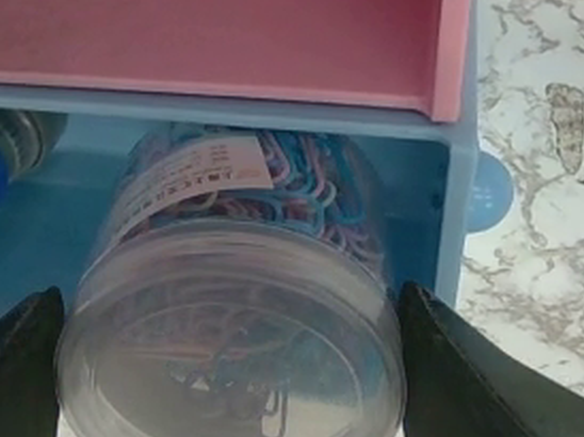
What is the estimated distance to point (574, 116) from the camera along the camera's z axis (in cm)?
21.9

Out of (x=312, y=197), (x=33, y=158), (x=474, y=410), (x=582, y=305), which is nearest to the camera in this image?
(x=474, y=410)

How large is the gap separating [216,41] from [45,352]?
0.242 feet

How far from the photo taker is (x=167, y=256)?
0.416 ft

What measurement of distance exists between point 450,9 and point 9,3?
108 mm

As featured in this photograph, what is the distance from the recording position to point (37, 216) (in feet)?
0.788

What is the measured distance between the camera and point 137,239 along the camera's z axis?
13.2cm

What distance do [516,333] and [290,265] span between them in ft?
0.503

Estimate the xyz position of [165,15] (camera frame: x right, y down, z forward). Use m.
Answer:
(-0.028, -0.044, 0.179)

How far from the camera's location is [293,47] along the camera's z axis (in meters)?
0.165

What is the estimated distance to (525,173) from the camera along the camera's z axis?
0.230 m

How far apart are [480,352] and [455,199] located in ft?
0.142

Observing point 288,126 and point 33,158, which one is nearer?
point 288,126

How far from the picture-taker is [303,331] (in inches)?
5.04

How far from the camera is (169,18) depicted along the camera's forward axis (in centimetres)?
17.9

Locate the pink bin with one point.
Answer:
(188, 28)

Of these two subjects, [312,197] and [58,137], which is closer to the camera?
[312,197]

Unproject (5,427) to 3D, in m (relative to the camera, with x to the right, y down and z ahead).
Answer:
(-0.035, 0.026, 0.101)
